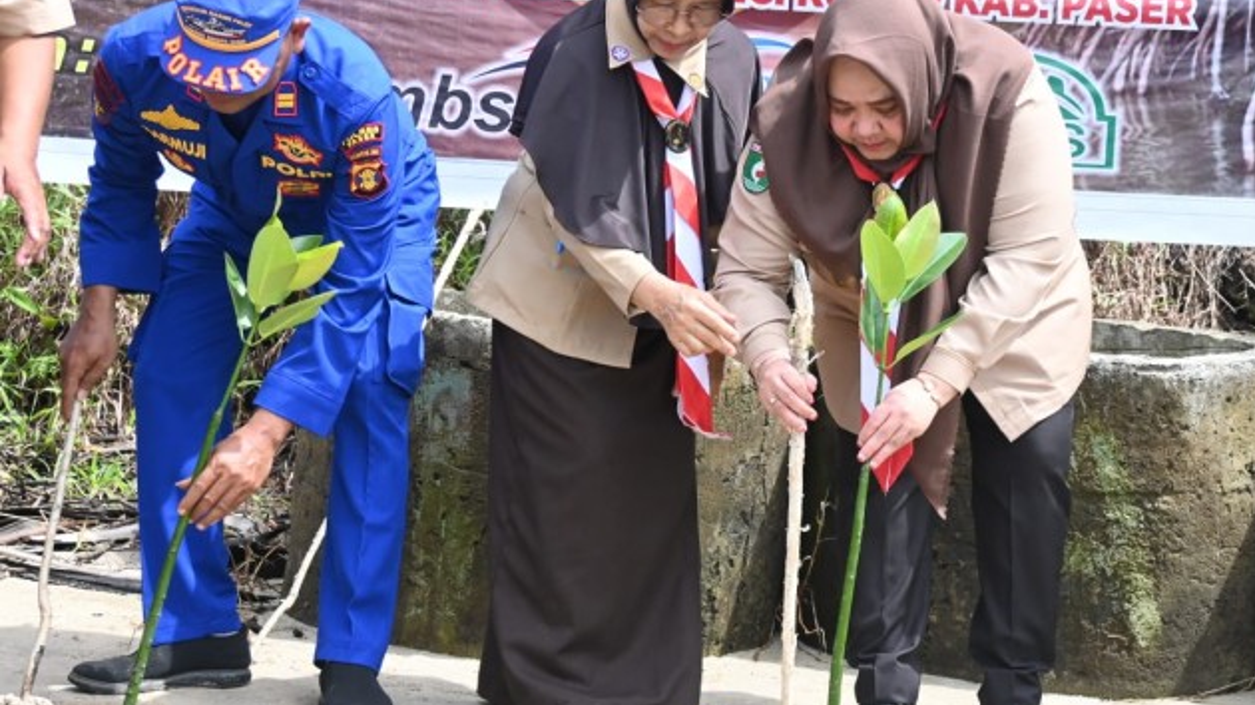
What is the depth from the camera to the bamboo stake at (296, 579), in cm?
482.8
